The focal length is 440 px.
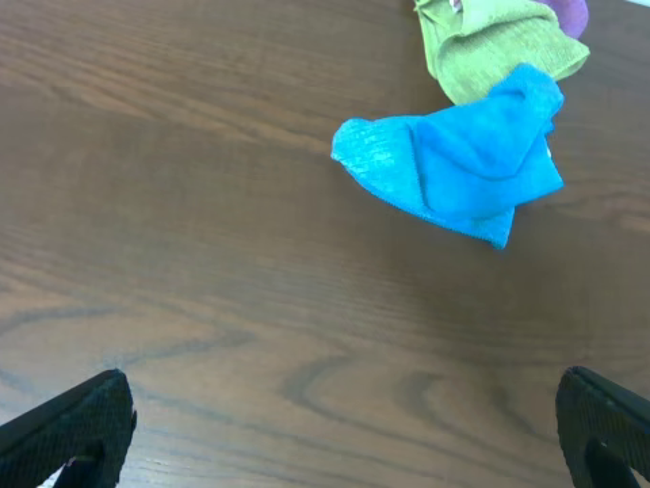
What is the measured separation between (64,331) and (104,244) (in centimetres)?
7.4

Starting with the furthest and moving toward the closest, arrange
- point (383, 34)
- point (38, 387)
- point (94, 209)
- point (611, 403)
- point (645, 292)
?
point (383, 34), point (645, 292), point (94, 209), point (38, 387), point (611, 403)

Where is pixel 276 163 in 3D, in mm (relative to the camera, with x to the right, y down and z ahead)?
(-45, -76, 416)

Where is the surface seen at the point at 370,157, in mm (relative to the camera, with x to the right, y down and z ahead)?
(39, -74, 377)

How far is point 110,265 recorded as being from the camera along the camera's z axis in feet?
1.193

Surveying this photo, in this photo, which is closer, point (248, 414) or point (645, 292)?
point (248, 414)

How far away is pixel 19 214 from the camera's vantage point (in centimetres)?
37.0

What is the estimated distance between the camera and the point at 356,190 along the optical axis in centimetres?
41.5

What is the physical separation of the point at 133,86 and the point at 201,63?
2.76 inches

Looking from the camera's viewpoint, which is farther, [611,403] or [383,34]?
[383,34]

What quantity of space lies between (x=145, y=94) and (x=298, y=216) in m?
0.193

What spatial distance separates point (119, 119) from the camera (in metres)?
0.412

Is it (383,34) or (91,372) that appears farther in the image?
(383,34)

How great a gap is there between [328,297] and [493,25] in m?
0.319

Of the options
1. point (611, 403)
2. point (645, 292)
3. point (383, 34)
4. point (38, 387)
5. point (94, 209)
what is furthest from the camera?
point (383, 34)

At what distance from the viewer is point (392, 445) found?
33.9cm

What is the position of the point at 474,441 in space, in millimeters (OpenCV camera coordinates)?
(120, 157, 346)

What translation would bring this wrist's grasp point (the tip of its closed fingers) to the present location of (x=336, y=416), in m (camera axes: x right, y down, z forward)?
(0.007, 0.100, 0.247)

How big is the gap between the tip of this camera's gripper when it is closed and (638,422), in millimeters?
55

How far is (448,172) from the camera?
1.363ft

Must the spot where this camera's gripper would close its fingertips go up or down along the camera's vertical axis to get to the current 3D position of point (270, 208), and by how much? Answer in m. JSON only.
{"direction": "up", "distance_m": 0.067}

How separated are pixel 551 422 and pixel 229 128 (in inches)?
15.25

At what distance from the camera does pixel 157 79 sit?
1.423ft

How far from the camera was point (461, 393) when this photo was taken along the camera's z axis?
0.359m

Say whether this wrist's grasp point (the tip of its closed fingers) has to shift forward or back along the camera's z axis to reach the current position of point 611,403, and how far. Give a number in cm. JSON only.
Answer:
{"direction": "back", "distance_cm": 1.9}

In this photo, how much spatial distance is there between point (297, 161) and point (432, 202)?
13.3 centimetres

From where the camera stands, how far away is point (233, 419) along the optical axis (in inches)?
13.09
